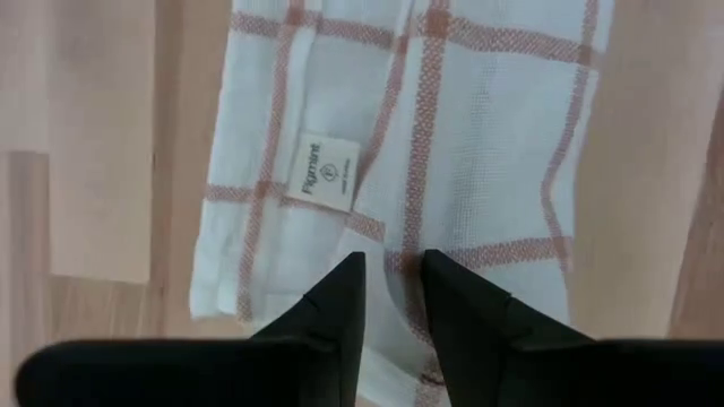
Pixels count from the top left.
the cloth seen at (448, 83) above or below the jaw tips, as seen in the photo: Above
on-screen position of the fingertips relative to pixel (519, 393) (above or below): Above
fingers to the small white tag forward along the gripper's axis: 3 centimeters
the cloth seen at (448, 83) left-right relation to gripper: Right
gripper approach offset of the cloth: 2 centimeters
